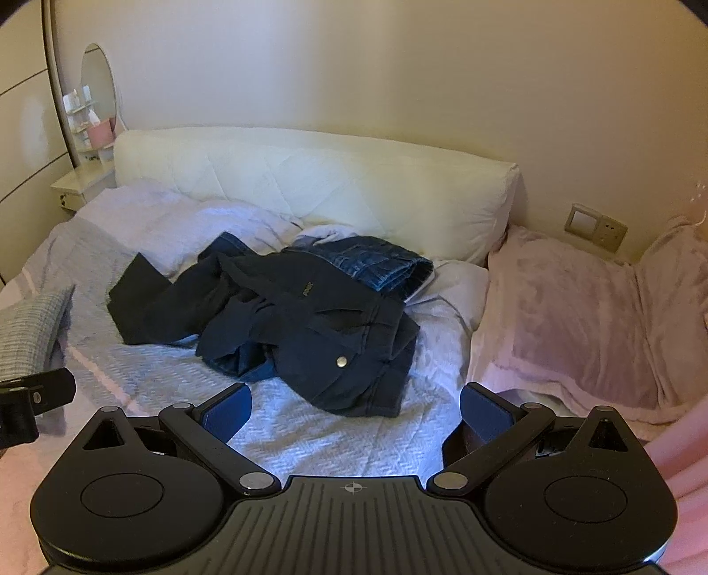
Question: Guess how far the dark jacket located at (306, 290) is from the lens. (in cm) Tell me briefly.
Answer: Close to 52.1 centimetres.

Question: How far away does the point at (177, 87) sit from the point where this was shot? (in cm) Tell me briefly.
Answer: Somewhere near 85.5 centimetres.

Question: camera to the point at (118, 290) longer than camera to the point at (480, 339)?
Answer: Yes

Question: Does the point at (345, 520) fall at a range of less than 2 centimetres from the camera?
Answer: No

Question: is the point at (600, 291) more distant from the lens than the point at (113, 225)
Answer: No

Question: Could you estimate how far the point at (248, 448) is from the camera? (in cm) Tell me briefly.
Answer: Around 44.7 centimetres.

